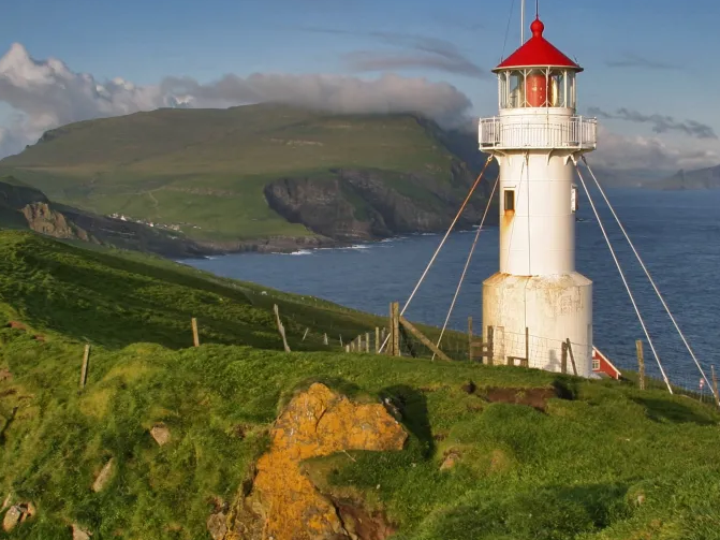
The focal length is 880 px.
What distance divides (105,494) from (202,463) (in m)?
2.90

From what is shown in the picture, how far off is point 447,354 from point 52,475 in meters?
23.4

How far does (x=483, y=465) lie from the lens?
17.6 metres

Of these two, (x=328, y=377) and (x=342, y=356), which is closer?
(x=328, y=377)

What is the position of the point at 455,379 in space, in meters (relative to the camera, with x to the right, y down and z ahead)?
(2.43, 2.77, 22.10)

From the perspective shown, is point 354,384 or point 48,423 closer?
point 354,384

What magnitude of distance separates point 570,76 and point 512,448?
16.1 metres

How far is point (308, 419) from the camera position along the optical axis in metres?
19.7

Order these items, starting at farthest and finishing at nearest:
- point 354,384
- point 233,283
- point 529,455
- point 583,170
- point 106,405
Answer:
point 233,283
point 583,170
point 106,405
point 354,384
point 529,455

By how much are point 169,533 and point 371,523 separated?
6193 millimetres

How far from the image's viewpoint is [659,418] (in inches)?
796

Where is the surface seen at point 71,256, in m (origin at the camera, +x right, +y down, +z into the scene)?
(-17.14, -0.78, 54.37)

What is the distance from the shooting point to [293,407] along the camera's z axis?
66.0 ft

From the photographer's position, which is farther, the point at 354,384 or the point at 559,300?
the point at 559,300

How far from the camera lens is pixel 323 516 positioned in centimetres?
1824

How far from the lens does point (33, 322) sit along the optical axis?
3454 centimetres

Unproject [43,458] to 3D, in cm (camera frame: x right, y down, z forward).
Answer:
(-882, 532, 2536)

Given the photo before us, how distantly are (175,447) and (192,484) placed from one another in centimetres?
148

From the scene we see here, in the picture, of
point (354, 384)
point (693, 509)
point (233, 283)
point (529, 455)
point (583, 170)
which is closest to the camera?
point (693, 509)

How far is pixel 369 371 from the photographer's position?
2360 cm

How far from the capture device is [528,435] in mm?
18159

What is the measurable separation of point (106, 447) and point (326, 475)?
829cm

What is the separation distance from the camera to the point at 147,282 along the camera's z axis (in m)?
51.4
